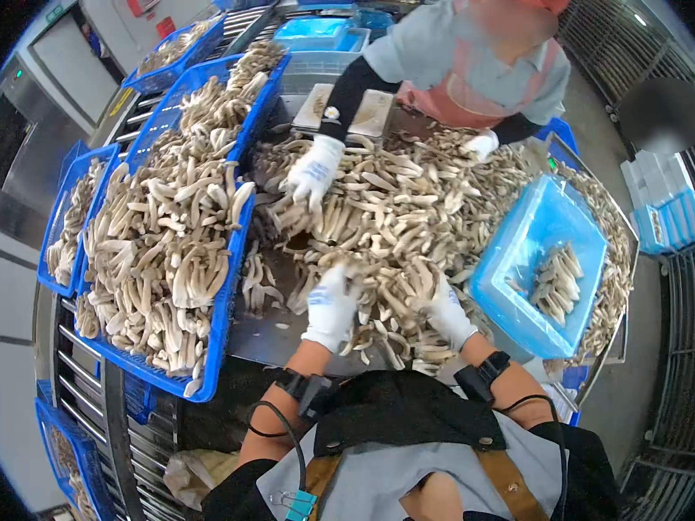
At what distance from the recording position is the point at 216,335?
1.452 ft

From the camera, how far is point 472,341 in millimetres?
384

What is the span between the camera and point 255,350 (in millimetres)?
622

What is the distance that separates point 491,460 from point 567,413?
1.062 m

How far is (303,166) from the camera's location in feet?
1.714

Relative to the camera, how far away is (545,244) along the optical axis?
626 millimetres

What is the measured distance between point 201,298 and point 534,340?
2.452 ft

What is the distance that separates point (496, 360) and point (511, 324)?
0.768 ft

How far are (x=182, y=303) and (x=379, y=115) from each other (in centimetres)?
67.0

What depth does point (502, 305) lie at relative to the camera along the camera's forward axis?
0.520 m

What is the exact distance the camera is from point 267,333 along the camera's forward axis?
0.629m

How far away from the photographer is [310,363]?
39.6cm

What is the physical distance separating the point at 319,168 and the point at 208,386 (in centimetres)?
48.8

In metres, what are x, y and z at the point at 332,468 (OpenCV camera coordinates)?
(-0.016, 0.196, 0.195)

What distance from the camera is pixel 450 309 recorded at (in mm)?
420

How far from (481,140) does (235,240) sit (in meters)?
0.618

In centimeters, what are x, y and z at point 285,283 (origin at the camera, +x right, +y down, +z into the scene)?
(-16.1, 5.9, 68.4)

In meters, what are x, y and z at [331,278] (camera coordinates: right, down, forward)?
(-0.025, 0.030, 0.437)
